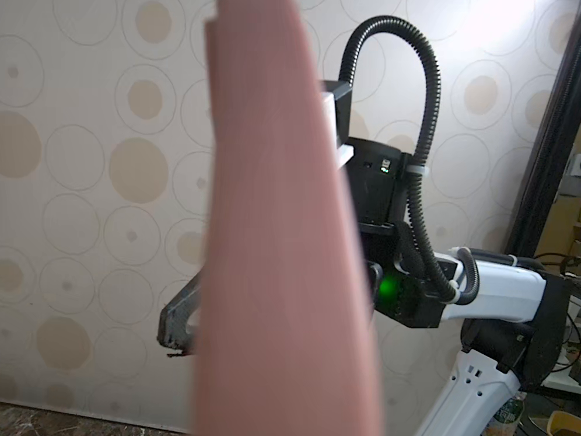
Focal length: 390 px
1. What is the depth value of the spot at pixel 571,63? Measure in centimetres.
Estimated at 70.7 cm.
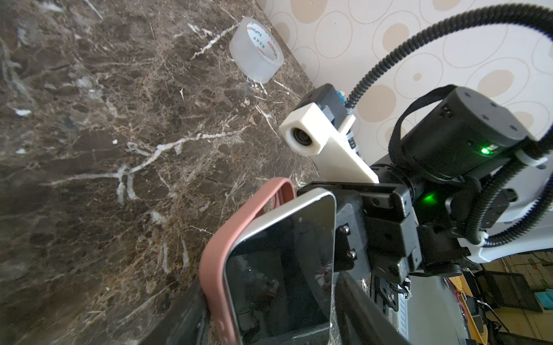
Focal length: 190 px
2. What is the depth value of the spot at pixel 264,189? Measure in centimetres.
Estimated at 10.1 cm.
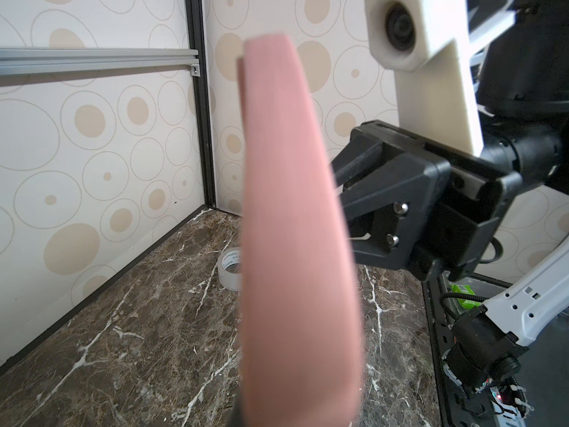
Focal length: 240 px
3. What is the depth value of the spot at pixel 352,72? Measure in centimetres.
Estimated at 56.9 cm.
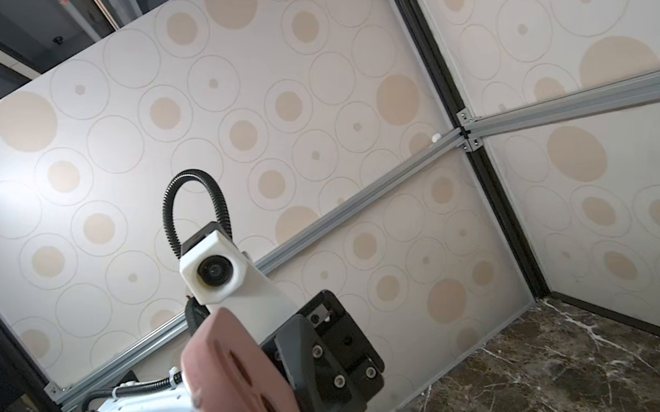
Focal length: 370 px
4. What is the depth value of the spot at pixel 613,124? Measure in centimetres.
Estimated at 60.1 cm.
